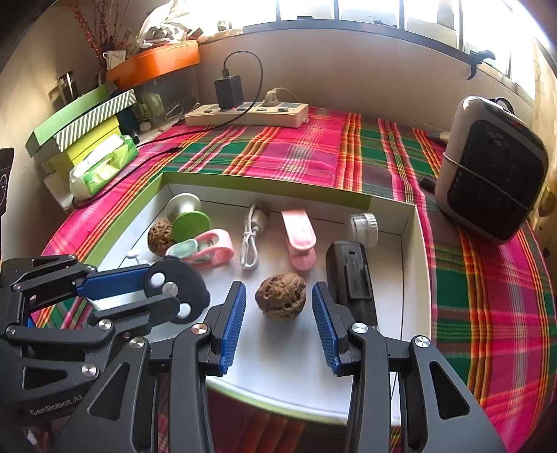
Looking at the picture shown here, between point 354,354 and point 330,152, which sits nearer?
point 354,354

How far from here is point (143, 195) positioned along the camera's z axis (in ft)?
0.59

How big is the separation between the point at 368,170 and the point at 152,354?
260 mm

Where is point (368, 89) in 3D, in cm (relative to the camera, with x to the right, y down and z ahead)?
(19.7, -30.9, 35.1)

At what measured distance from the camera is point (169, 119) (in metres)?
0.45

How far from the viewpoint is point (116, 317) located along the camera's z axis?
0.08 metres

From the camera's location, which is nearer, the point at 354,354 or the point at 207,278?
the point at 354,354

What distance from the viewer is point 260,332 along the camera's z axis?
12.5cm

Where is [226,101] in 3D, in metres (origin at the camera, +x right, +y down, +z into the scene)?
(-0.097, -0.259, 0.352)

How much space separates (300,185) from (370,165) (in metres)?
0.13

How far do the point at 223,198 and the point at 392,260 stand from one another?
157 millimetres

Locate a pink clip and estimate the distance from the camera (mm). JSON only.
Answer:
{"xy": [299, 240], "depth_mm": 138}

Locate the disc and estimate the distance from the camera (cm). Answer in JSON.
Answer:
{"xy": [190, 291], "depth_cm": 12.7}

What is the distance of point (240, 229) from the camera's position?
180 millimetres

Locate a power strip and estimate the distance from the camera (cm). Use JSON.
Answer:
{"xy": [250, 115], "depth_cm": 33.9}

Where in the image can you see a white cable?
[251,240]

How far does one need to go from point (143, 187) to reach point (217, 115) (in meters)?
0.21

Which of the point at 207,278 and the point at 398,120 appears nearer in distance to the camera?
the point at 207,278

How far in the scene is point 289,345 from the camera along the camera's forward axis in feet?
0.39

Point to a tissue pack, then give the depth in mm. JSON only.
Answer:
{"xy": [101, 166], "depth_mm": 253}

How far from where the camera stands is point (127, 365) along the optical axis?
0.169 feet

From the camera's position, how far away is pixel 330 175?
0.23 metres

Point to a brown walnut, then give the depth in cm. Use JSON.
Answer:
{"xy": [281, 294], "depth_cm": 11.4}
